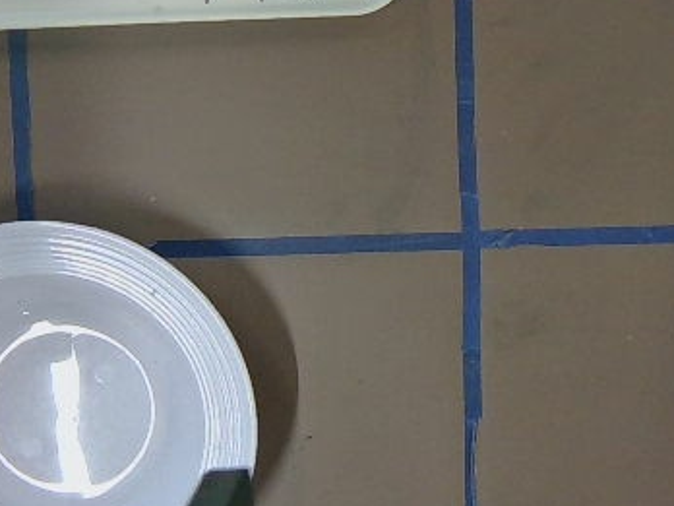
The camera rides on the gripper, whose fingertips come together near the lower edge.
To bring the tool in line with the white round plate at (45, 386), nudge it left.
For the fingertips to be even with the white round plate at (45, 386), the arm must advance 33 centimetres.
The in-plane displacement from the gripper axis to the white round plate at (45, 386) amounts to 24 centimetres left and 11 centimetres down.
